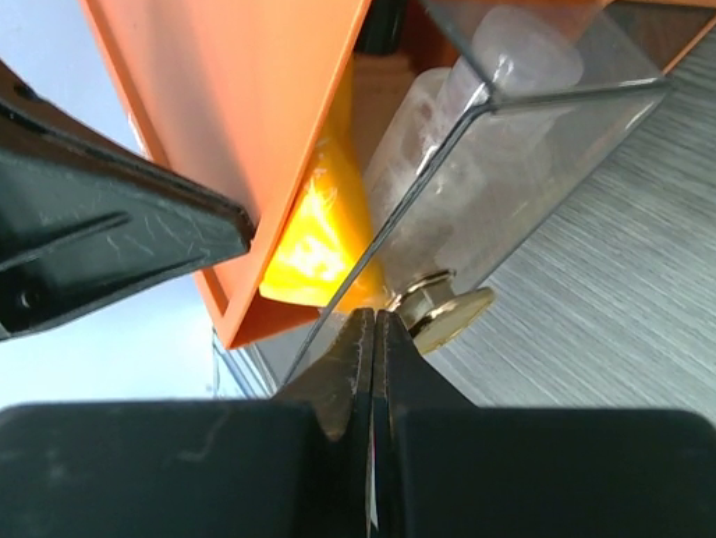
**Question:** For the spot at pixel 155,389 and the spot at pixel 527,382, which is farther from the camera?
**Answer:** the spot at pixel 155,389

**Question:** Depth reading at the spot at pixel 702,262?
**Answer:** 19.8cm

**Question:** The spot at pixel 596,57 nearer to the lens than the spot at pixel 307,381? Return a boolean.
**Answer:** false

